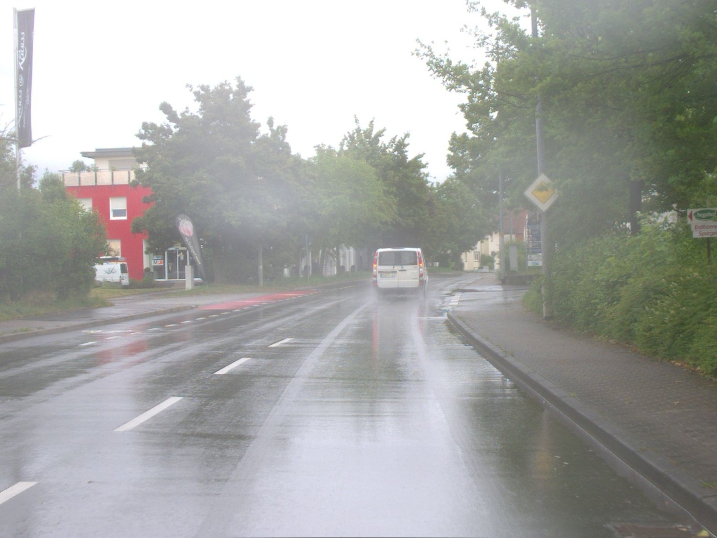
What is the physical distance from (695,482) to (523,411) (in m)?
21.7

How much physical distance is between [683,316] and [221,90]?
170ft

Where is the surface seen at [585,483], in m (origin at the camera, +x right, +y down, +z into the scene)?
(4.52, 4.24, 30.65)

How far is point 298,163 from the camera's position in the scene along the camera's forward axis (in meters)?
69.4

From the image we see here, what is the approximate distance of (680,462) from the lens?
10256 mm

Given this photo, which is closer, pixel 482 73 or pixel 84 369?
pixel 482 73

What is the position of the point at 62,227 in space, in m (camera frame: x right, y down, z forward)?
(-7.30, -1.00, 37.85)

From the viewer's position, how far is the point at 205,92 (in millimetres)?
69088

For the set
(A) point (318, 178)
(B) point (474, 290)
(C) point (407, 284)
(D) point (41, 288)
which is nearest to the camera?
(B) point (474, 290)

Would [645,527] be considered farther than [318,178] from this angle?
No

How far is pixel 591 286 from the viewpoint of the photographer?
26344mm

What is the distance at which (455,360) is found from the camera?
3104cm

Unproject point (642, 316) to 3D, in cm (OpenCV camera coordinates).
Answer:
(411, 68, 2221)

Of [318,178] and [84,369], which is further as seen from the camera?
[318,178]

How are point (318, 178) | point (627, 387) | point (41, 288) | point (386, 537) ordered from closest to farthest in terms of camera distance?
point (386, 537), point (627, 387), point (41, 288), point (318, 178)

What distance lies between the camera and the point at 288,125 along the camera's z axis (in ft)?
246

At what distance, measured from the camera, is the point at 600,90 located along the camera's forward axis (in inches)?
726

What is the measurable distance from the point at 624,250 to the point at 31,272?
1669 centimetres

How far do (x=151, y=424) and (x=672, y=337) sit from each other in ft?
27.7

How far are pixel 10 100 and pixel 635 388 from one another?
2294 cm

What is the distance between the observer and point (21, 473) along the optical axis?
10.5m

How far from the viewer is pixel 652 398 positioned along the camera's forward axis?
48.1ft

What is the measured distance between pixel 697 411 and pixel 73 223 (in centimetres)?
2660
